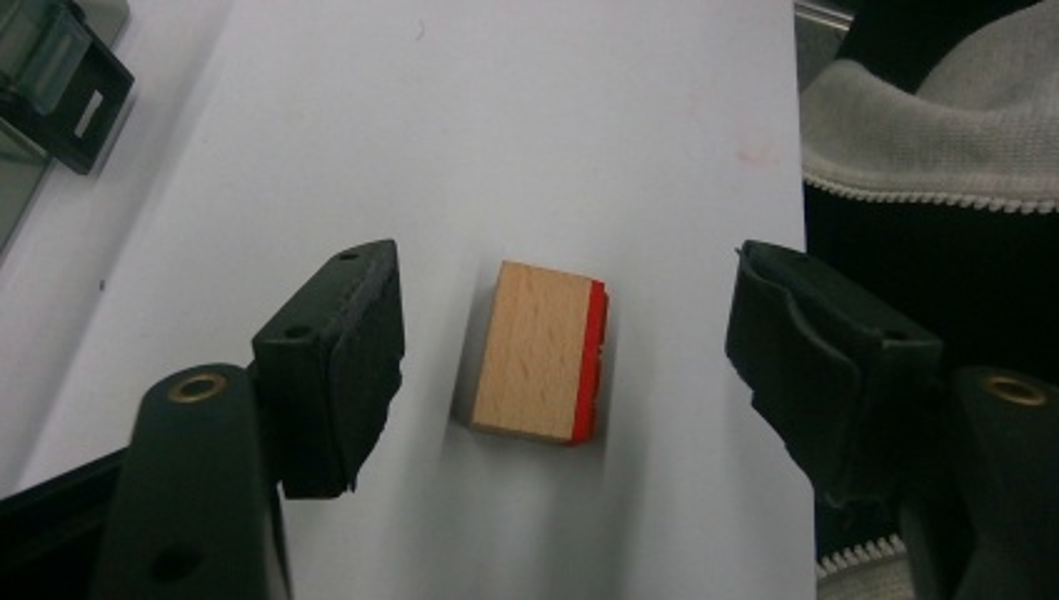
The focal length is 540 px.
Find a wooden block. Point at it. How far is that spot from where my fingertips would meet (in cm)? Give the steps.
Where the fingertips would meet: at (578, 309), depth ≈ 11.2 cm
Wooden block: at (538, 381), depth ≈ 11.1 cm
Forward = object depth − fingertip depth = 11.1 − 11.2 = -0.1 cm
Right of the fingertips ≈ -0.8 cm
Down from the fingertips ≈ 1.5 cm
Straight-line distance = √(forward² + right² + down²) = √((-0.1)² + (-0.8)² + 1.5²) = 1.7 cm
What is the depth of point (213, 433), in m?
0.061
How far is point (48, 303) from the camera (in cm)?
11.6
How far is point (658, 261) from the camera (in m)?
0.144
